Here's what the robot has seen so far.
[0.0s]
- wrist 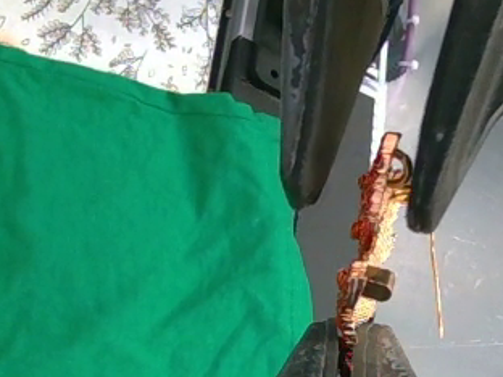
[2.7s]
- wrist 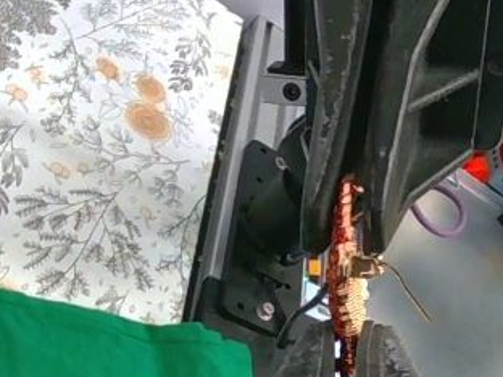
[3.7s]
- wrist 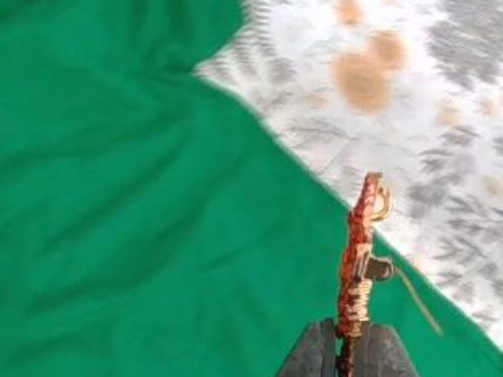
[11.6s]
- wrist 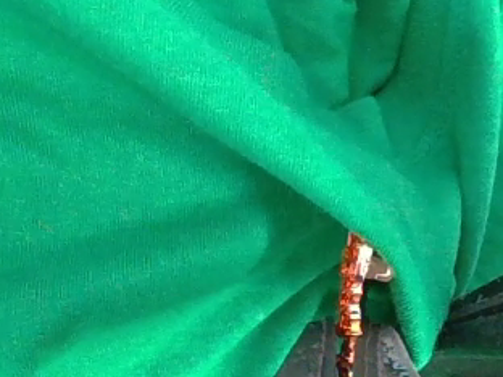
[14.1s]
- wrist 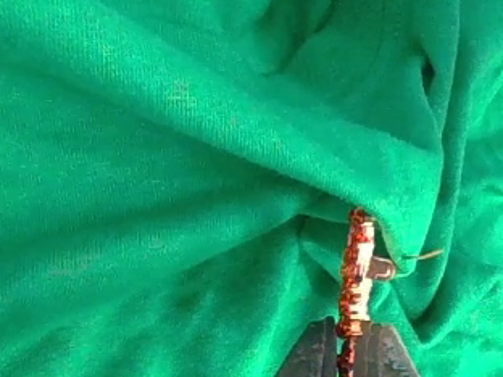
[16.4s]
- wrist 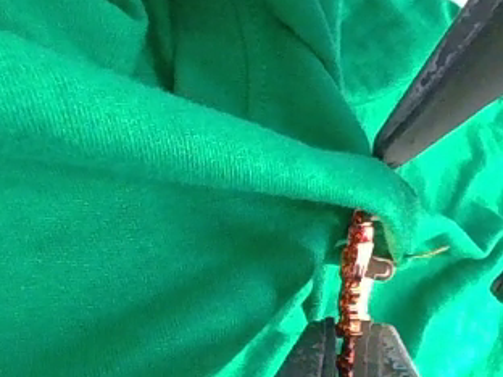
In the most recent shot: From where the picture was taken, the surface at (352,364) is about 111 mm away.
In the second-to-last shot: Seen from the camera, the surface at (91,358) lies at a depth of 161 mm.
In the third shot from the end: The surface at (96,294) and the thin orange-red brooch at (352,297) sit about 54 mm from each other.
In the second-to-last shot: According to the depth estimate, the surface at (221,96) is 149 mm from the camera.
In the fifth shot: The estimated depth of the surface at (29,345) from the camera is 153 mm.
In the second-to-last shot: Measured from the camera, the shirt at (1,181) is 147 mm away.
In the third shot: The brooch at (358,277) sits 133 mm from the camera.
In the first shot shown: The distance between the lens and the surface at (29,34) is 401 mm.
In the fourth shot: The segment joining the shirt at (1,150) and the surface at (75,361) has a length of 44 mm.
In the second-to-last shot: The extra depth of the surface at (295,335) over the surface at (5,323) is 41 mm.
